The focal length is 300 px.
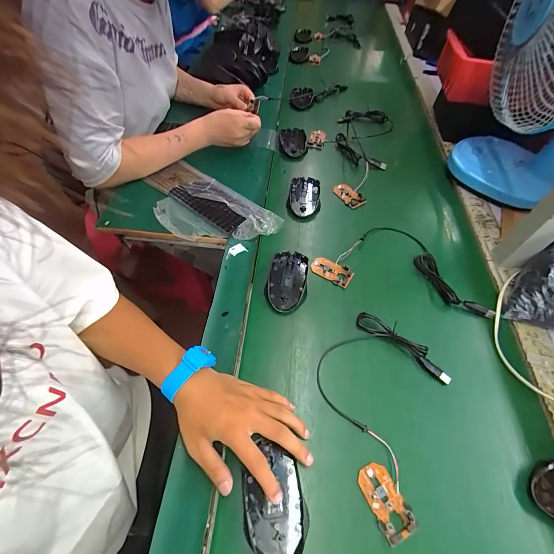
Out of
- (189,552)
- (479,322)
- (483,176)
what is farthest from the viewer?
(483,176)

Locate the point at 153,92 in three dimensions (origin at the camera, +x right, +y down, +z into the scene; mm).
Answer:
(-230, -342, 556)

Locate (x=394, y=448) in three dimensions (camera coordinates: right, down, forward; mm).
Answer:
(142, 207, 362)

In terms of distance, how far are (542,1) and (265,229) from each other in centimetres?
54.5

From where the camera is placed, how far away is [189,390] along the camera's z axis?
13.14 inches

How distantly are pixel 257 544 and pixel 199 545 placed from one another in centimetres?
5.9

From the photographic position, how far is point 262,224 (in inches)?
21.04

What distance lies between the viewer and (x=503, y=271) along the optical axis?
51.0 cm

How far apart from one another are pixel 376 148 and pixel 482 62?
0.826ft

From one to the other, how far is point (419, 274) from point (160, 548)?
49.5 centimetres

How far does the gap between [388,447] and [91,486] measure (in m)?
0.348

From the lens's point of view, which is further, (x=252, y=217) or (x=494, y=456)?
(x=252, y=217)

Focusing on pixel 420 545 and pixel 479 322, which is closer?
pixel 420 545

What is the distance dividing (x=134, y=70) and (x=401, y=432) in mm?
714

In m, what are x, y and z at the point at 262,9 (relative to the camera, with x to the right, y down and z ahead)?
(-0.059, -1.063, 1.192)

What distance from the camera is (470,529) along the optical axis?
328 millimetres

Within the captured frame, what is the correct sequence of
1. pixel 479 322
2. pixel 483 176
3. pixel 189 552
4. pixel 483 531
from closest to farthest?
1. pixel 189 552
2. pixel 483 531
3. pixel 479 322
4. pixel 483 176

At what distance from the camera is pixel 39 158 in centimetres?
76.2

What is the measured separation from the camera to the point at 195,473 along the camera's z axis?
1.105ft

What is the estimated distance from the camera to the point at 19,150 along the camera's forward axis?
747mm

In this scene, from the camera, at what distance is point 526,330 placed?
451mm

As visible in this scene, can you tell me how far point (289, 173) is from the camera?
0.670 meters

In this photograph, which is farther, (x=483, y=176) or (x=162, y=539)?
(x=483, y=176)
